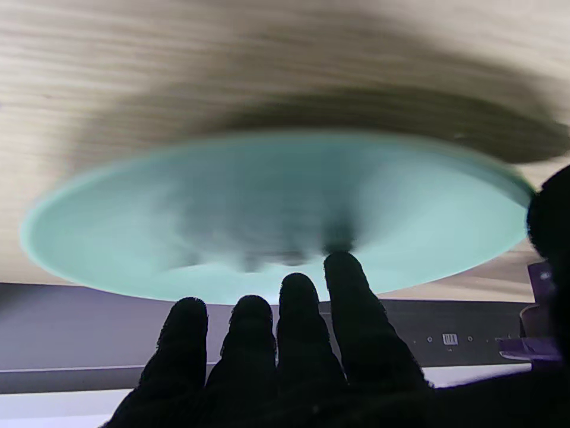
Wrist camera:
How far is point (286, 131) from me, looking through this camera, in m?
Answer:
Looks like 0.093m.
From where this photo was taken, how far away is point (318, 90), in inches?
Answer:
Looks like 3.1in.
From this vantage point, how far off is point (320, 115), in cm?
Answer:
The camera is 8.7cm from point (320, 115).
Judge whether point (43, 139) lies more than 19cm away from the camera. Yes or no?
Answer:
No
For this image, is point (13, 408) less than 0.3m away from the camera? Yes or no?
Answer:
No
